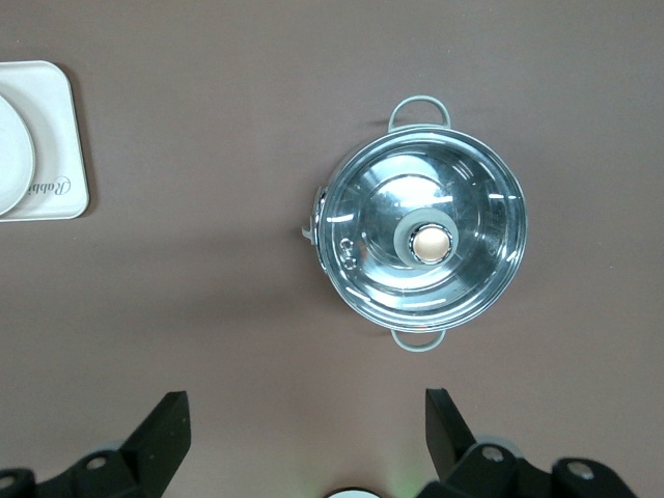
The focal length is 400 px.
What does the arm have to do, in the gripper's frame, to bring its fingertips to the pot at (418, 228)?
=> The fingertips need to go 101 millimeters right, 52 millimeters up and 263 millimeters forward.
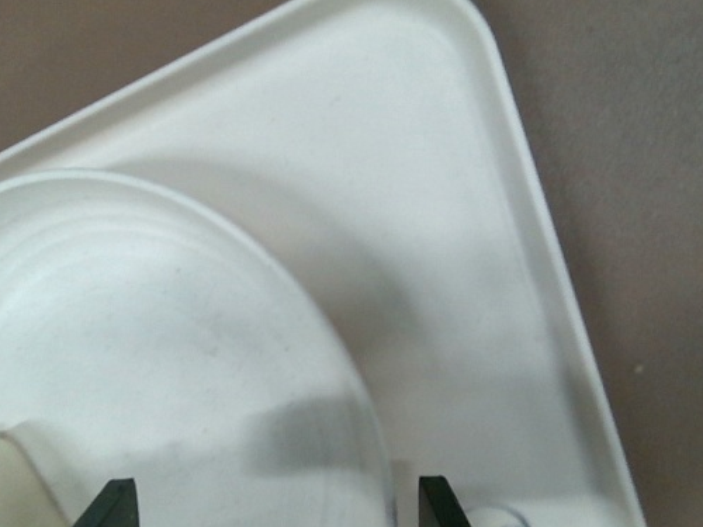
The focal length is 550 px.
What does the arm have to do, in the gripper's frame, to bring its fingertips to the plate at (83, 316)?
=> The fingertips need to go 70 millimeters left, 48 millimeters up and 34 millimeters forward.
